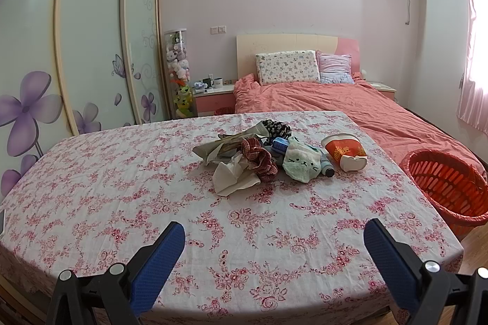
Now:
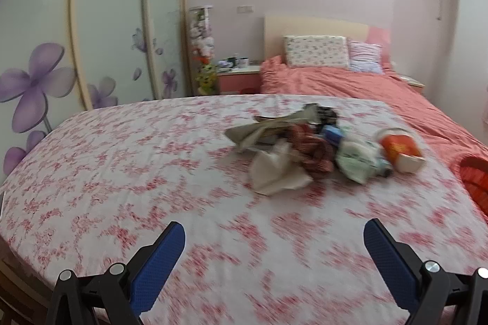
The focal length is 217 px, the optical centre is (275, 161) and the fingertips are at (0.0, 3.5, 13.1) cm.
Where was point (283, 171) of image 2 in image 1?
[238, 176]
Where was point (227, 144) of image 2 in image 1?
[197, 159]
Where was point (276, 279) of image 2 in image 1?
[231, 256]
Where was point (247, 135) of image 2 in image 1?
[211, 151]
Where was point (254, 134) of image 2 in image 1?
[216, 149]
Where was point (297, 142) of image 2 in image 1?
[247, 152]
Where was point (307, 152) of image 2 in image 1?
[253, 160]
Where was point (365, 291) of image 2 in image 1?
[303, 265]
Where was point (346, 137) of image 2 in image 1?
[291, 145]
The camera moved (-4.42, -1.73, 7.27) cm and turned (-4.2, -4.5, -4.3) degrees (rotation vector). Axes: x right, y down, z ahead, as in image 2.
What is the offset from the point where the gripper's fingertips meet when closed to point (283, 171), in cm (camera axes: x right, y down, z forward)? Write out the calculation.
Match in image 1: (238, 176)
Lens distortion: small
With the camera's turn undone = (238, 176) rotated by (4.2, 4.5, 4.3) degrees = (255, 158)
Disparity in x = 255 - 283 = -28 px
Pixels from centre = 255 - 275 = -20 px
Depth = (focal length * move right - pixels from centre * move ahead) / disparity = (217 * (-4.42) - (-20) * 7.27) / (-28) = (-959.14 - (-145.4)) / (-28) = -813.74 / (-28) = 29.1 cm
Right of the camera ~ 1.2 cm
Down from the camera ~ 1.2 cm
From the fingertips = (right, down, depth) - fingertips = (1.2, 1.2, 29.1) - (0.0, 3.5, 13.1) = (1.2, -2.3, 16.0) cm
Is that point where the fingertips would close? no
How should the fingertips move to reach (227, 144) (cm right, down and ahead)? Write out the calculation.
Match in image 1: (197, 159)
Lens distortion: too large to triangulate
Depth by eye ~ 37.5 cm
Right of the camera ~ -8.3 cm
Down from the camera ~ -3.1 cm
From the fingertips = (right, down, depth) - fingertips = (-8.3, -3.1, 37.5) - (0.0, 3.5, 13.1) = (-8.3, -6.6, 24.4) cm
Is that point where the fingertips would close? no
